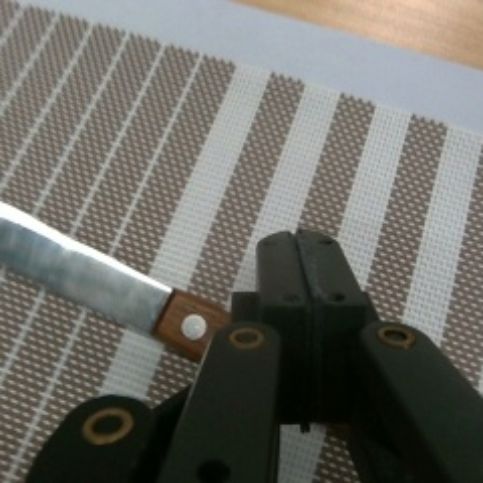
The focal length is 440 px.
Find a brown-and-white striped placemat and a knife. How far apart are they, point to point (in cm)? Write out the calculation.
Brown-and-white striped placemat: at (174, 153), depth ≈ 13.0 cm
Knife: at (79, 274), depth ≈ 11.8 cm
Difference in the image plane ≈ 4.2 cm
Depth difference = 13.0 - 11.8 = 1.2 cm
Distance = sqrt(difference in the image plane^2 + depth difference^2) = sqrt(4.2^2 + 1.2^2) = 4.4 cm
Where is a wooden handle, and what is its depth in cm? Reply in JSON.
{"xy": [192, 316], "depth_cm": 10.1}
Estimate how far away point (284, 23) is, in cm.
14.6
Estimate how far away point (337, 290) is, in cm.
7.8
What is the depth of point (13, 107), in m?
0.13
